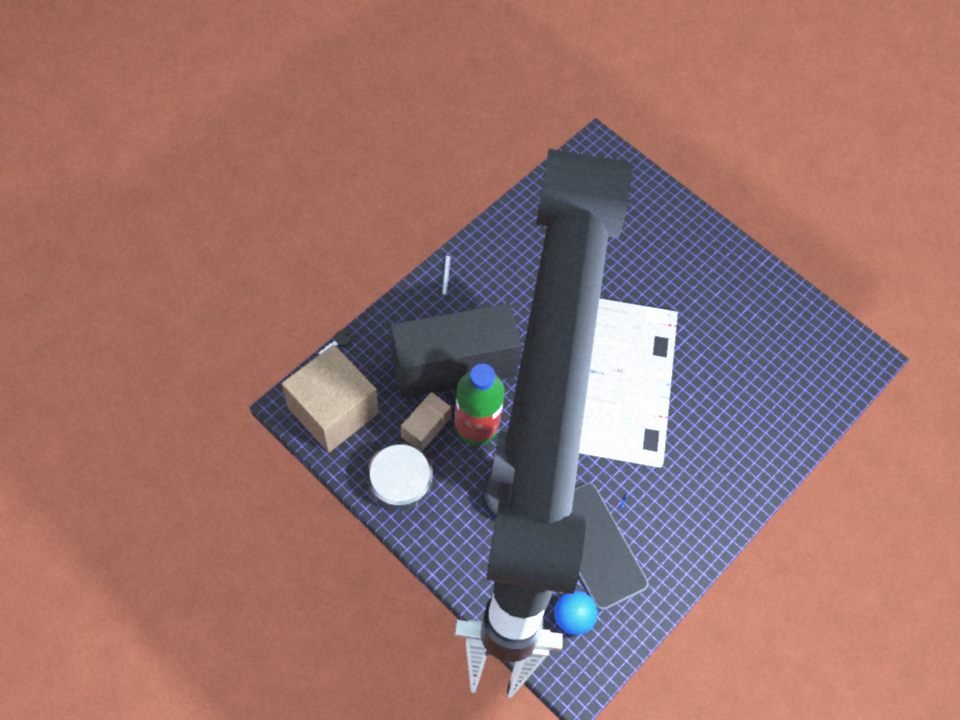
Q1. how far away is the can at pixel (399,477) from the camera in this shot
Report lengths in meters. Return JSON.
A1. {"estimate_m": 1.4}

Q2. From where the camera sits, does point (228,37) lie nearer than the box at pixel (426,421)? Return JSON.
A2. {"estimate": false}

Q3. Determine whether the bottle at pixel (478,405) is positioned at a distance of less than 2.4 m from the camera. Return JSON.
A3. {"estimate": true}

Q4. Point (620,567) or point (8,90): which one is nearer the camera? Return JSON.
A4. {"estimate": "point (620,567)"}

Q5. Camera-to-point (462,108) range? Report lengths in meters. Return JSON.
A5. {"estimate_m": 2.7}

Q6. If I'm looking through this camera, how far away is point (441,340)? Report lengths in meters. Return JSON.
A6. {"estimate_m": 1.4}

